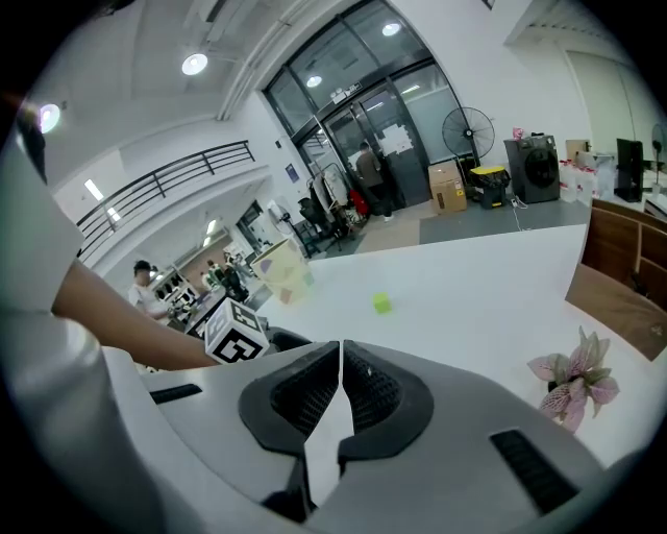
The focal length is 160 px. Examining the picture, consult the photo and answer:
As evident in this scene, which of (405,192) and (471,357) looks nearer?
(471,357)

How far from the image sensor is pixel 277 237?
4.703 m

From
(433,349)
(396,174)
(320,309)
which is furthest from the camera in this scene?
(396,174)

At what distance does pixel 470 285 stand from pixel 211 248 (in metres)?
6.714

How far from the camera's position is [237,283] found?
3273mm

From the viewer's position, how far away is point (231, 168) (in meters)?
3.043

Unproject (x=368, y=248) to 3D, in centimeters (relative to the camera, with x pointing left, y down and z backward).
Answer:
(-41.3, -26.4, -242.8)

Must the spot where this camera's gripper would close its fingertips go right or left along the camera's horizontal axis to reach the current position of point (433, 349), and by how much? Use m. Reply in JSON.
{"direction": "right", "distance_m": 0.150}

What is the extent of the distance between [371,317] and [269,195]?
208.18 inches

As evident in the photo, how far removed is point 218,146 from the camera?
2.890m

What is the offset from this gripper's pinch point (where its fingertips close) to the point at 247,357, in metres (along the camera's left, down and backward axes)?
(0.122, 0.072, -0.072)

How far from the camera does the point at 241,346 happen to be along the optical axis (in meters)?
0.175

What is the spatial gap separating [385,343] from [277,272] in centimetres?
39.0

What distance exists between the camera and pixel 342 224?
3.278 m

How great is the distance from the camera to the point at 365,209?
3.243m

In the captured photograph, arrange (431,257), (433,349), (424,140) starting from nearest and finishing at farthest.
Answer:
(433,349)
(431,257)
(424,140)

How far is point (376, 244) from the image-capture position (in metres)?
2.416

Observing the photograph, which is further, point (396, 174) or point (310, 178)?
point (310, 178)

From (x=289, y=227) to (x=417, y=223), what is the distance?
3.375m

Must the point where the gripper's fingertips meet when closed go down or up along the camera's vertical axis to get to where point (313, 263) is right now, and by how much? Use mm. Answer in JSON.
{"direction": "up", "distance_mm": 65}

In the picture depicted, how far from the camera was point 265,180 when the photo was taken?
415.6 centimetres

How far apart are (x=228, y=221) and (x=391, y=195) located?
5183 millimetres

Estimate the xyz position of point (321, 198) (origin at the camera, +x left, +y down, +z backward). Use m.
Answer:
(0.452, -1.481, -3.308)

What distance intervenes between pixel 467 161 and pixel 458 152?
0.226m

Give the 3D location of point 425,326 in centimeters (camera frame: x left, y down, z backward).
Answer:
(-14.8, 10.8, -24.9)

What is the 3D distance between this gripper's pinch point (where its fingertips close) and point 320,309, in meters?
0.350

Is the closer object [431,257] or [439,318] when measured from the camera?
[439,318]
